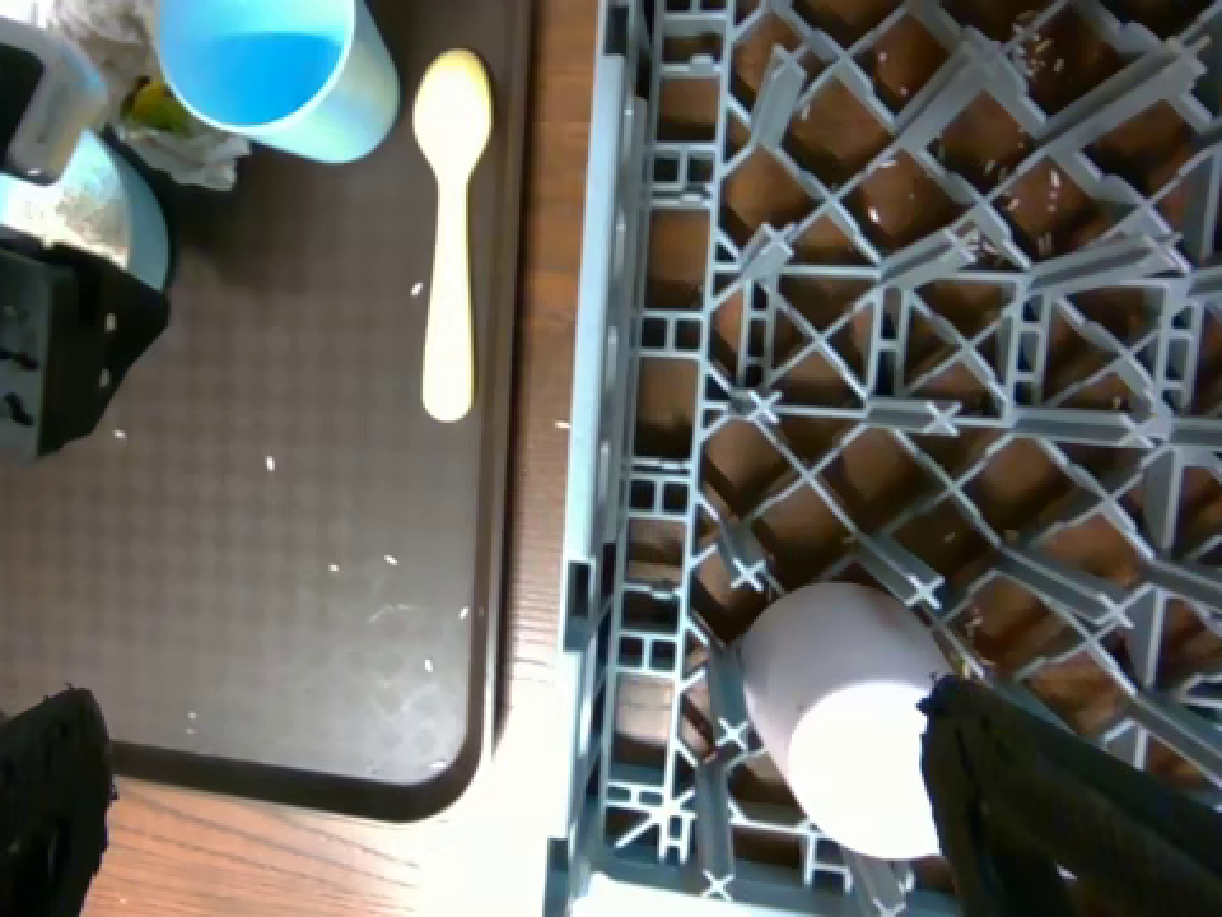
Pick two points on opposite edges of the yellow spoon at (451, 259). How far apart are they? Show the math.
Physical span ≈ 15.9 cm
Opposite edges: (451, 52), (451, 421)
Apparent span = 421 - 52 = 369 px
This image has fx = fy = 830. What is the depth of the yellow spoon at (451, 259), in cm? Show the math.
Distance = focal length * physical span / apparent span = 830 * 15.9 / 369 = 35.8 cm
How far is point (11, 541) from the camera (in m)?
0.43
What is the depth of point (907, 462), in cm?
32.8
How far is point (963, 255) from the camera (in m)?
0.24
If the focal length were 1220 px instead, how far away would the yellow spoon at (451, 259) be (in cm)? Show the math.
Distance = focal length * physical span / apparent span = 1220 * 15.9 / 369 = 52.6 cm
